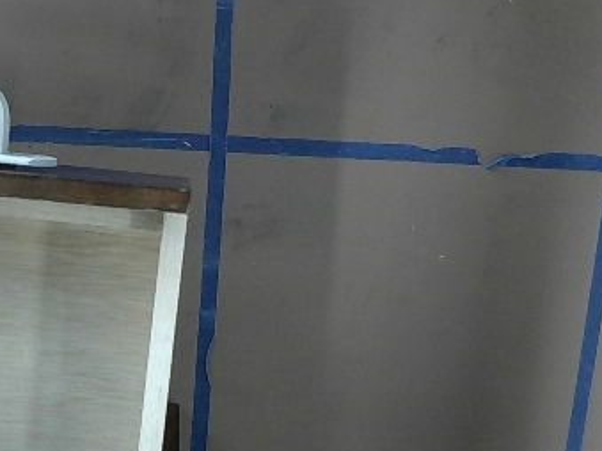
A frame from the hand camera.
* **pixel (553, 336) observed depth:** 21 inches.
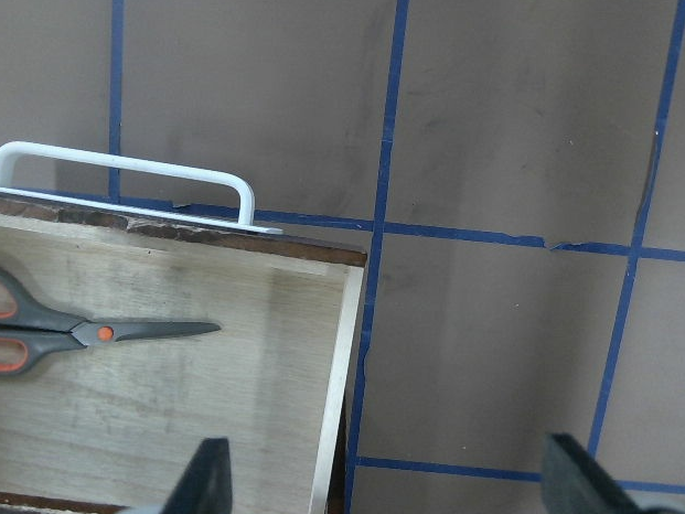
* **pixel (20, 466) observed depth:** 15 inches.
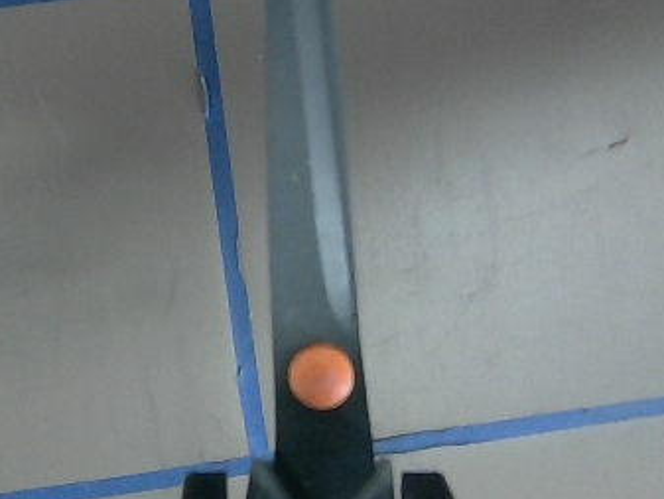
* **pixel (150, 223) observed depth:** 17 inches.
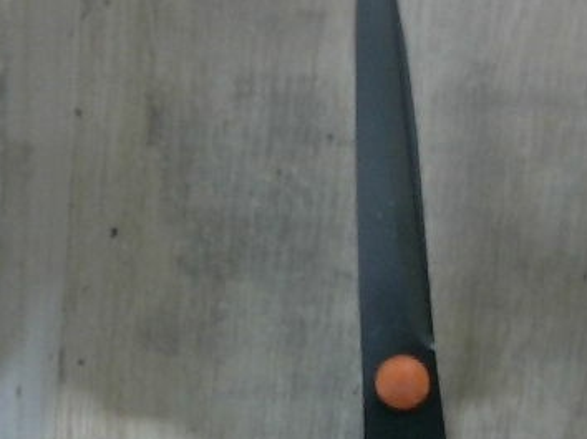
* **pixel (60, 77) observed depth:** 6 inches.
